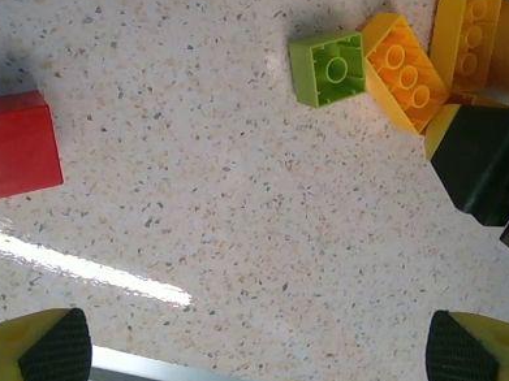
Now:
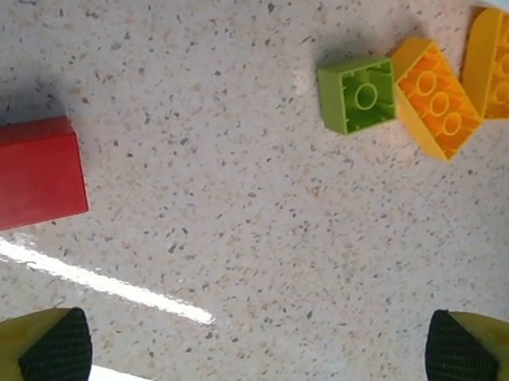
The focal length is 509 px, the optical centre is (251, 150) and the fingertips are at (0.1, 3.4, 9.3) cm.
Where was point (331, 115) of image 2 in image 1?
[303, 88]
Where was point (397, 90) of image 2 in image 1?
[367, 64]
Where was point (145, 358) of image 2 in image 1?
[123, 332]
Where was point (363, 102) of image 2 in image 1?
[334, 75]
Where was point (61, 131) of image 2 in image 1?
[34, 104]
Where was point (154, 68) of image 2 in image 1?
[126, 42]
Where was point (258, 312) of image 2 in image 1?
[234, 285]
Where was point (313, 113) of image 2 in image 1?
[285, 88]
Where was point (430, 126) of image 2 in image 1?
[399, 99]
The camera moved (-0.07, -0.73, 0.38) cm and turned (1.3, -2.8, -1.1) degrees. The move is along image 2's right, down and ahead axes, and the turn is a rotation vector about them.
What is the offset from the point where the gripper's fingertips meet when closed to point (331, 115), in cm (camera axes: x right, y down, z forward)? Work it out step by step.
Match in image 1: (303, 88)
Lens distortion: small
Corrected for the turn = (303, 88) rotated by (-1.3, 2.8, 1.1) degrees = (329, 101)
Disparity in y = 101 − 115 = -14 px
Pixels from centre = 101 − 150 = -49 px
Depth = (focal length × move down − pixels from centre × move ahead) ÷ disparity = (509 × (-0.73) − (-49) × 0.38) ÷ (-14) = (-371.57 − (-18.62)) ÷ (-14) = -352.95 ÷ (-14) = 25.2 cm
Right of the camera = (x − centre x) × depth ÷ focal length = (331 − 251) × 25.2 ÷ 509 = 4.0 cm
Down from the camera = (y − centre y) × depth ÷ focal length = (115 − 150) × 25.2 ÷ 509 = -1.7 cm
Offset = (right, down, depth) − fingertips = (4.0, -1.7, 25.2) − (0.1, 3.4, 9.3) = (3.9, -5.1, 15.9) cm
Between the fingers? no
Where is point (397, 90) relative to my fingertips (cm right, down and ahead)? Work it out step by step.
Match in image 1: (367, 64)
Lens distortion: small
Corrected for the turn = (367, 64) rotated by (-1.3, 2.8, 1.1) degrees = (395, 77)
Disparity in y = 77 − 90 = -13 px
Pixels from centre = 77 − 150 = -73 px
Depth = (focal length × move down − pixels from centre × move ahead) ÷ disparity = (509 × (-0.73) − (-73) × 0.38) ÷ (-13) = (-371.57 − (-27.74)) ÷ (-13) = -343.83 ÷ (-13) = 26.4 cm
Right of the camera = (x − centre x) × depth ÷ focal length = (397 − 251) × 26.4 ÷ 509 = 7.6 cm
Down from the camera = (y − centre y) × depth ÷ focal length = (90 − 150) × 26.4 ÷ 509 = -3.1 cm
Offset = (right, down, depth) − fingertips = (7.6, -3.1, 26.4) − (0.1, 3.4, 9.3) = (7.5, -6.5, 17.1) cm
Between the fingers? no
